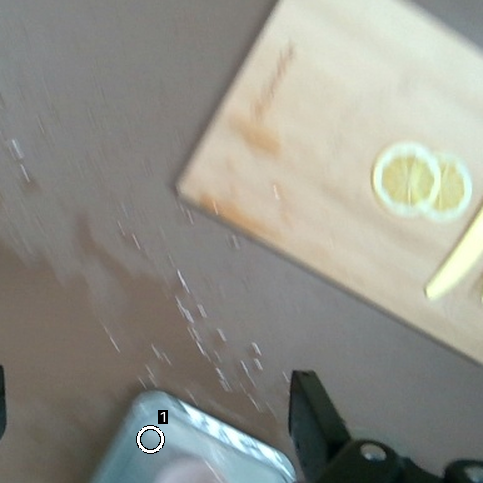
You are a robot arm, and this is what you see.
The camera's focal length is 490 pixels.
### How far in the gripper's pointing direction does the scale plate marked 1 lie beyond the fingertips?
0.192 meters.

